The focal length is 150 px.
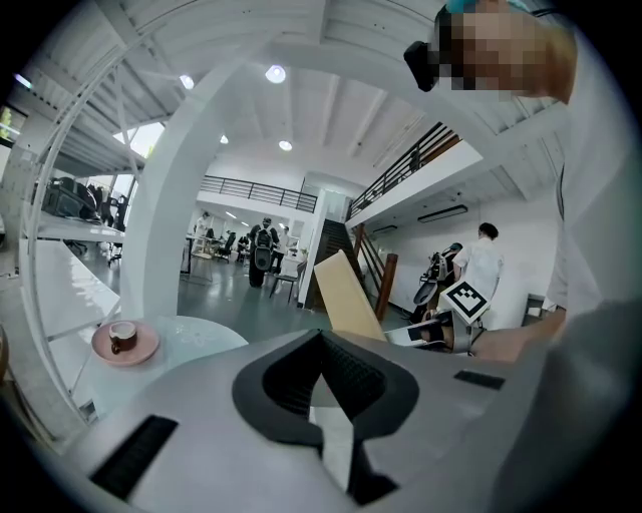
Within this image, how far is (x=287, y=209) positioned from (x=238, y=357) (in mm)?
5929

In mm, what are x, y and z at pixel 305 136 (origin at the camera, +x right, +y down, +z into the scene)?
(-572, -4684, 5025)

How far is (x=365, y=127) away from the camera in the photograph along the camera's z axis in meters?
3.96

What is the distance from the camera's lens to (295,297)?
294.1 cm

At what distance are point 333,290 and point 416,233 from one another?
13.170 feet

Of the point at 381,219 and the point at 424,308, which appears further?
the point at 381,219

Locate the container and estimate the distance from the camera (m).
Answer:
(346, 296), 0.168 m

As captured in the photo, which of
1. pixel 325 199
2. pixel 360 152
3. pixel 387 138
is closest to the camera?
pixel 325 199

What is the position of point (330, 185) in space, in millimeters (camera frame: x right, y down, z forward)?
(414, -2792, 5686)

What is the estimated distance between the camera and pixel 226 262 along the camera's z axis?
4.49m

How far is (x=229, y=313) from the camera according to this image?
1666 mm

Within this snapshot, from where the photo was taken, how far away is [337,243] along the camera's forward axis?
4293 mm

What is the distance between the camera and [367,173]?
5.65m

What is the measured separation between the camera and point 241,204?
5292 millimetres

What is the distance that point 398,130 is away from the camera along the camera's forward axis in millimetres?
3754

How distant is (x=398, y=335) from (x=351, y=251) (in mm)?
4084

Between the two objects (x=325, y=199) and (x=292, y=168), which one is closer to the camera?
(x=325, y=199)

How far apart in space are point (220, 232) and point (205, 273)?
9.258 feet

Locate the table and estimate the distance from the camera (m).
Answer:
(206, 336), 0.517 m
